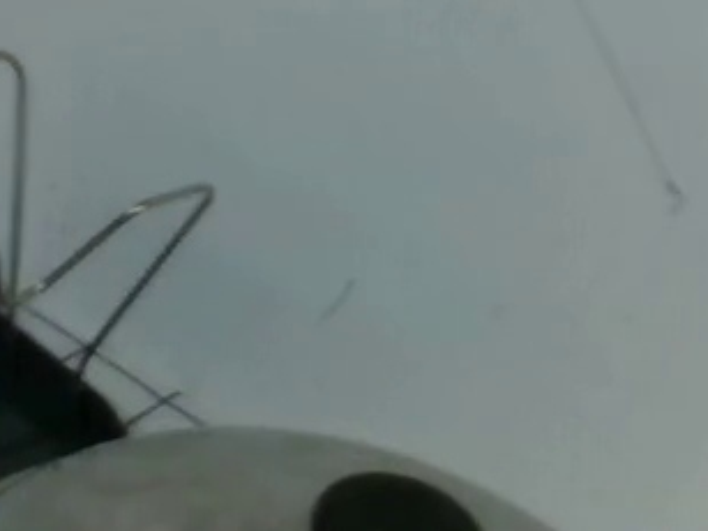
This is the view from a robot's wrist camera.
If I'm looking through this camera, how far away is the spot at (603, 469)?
Roughly 487 mm.
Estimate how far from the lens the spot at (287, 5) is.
That's 503 mm.
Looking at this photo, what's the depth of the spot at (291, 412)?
About 575 mm.
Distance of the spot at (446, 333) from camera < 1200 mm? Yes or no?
yes
